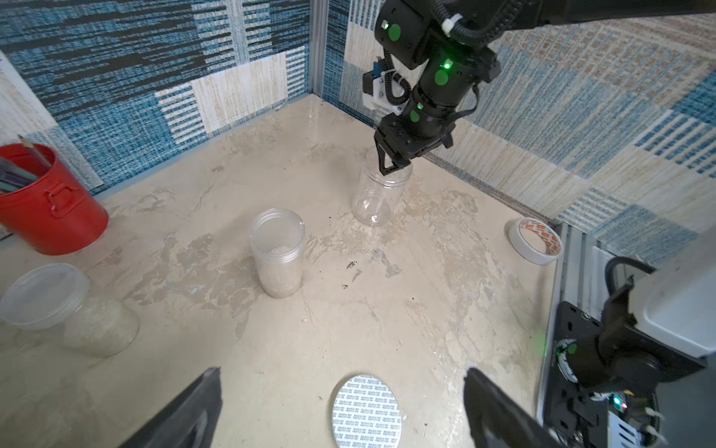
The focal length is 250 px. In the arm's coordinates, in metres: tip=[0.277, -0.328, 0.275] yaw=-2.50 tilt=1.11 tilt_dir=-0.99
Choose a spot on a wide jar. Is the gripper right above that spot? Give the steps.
Wide jar: pixel (89, 322)
Going straight down, the gripper lands at: (319, 399)
Offset right in the image ≈ -0.237 m
Offset up in the image ≈ 0.054 m
Image right, in the arm's axes = (cos(yaw), sin(yaw)) = (cos(-2.50), sin(-2.50)) = (-0.801, -0.598)
Image up, in the arm's axes = (-sin(yaw), cos(yaw)) = (0.598, -0.801)
Move = offset right · image right + offset up · image up = -0.237 · (-0.801, -0.598) + 0.054 · (0.598, -0.801) = (0.222, 0.098) m
Target = tip + move = (0.277, -0.328) + (0.222, 0.098) = (0.499, -0.230) m
Distance to move = √(0.222² + 0.098²) = 0.243 m
Lined up (within 0.02 m)? 0.243 ≥ 0.02, so no
